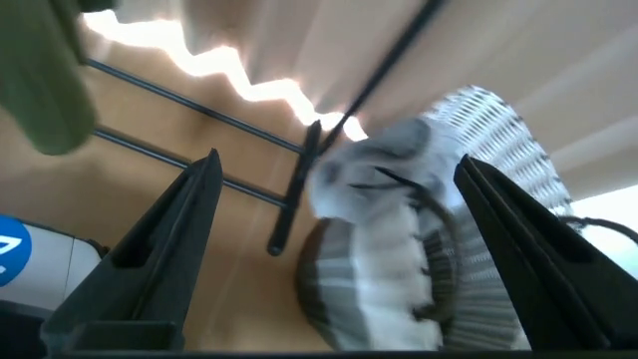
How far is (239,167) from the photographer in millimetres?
777

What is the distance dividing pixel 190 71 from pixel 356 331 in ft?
2.302

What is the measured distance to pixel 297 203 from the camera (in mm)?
787

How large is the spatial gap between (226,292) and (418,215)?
0.494 meters

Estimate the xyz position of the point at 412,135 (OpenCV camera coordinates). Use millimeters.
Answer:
(99, -46, 341)

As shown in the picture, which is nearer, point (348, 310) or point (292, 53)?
point (348, 310)

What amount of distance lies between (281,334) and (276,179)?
35.2cm

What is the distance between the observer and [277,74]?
0.855 meters

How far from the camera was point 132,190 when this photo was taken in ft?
2.239

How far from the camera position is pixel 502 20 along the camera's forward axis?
614 millimetres

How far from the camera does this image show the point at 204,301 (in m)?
0.674

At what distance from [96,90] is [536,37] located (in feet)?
3.082

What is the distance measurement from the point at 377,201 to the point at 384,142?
7.8 centimetres

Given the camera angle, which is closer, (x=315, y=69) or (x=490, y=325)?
(x=490, y=325)

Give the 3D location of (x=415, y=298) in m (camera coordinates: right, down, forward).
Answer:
(0.106, 0.131, 0.353)

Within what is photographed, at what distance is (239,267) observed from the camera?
0.715 metres

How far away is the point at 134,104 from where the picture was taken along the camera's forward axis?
29.03 inches

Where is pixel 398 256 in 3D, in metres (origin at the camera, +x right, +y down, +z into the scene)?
(0.094, 0.091, 0.380)

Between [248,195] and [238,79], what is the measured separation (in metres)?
0.312

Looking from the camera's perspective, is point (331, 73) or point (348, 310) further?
point (331, 73)

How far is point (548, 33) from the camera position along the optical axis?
0.616 metres
